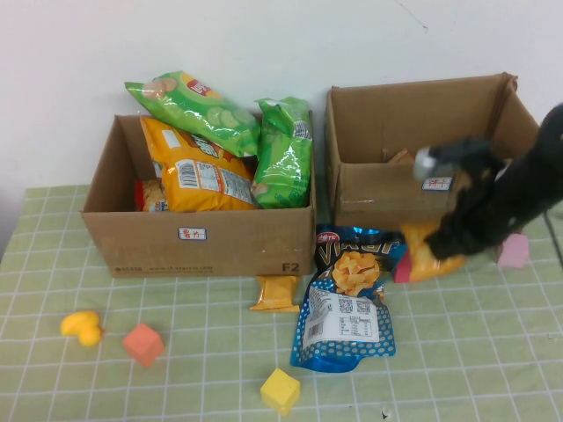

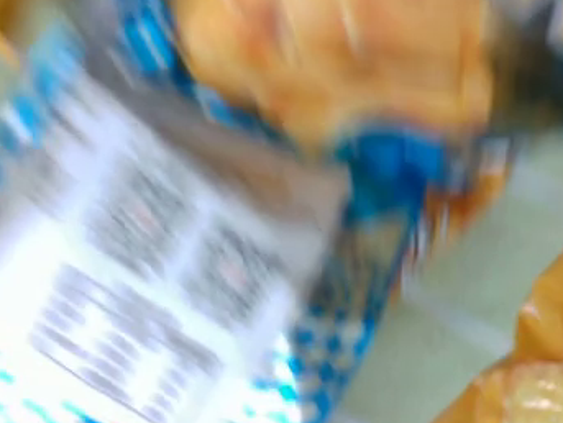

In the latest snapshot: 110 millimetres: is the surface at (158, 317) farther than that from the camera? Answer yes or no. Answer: yes
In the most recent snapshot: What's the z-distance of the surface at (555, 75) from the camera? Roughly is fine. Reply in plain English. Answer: About 222 millimetres.
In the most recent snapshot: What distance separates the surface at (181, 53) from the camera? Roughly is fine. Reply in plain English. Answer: 245 millimetres or so.
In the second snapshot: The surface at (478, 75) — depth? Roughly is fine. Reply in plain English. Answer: Somewhere near 227 millimetres.
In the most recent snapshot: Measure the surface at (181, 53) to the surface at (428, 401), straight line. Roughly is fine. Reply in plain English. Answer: It comes to 119 millimetres.
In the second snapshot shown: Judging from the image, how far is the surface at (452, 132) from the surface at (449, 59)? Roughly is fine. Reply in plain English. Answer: Just about 21 millimetres.
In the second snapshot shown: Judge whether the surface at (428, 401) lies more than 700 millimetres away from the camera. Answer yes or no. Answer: no
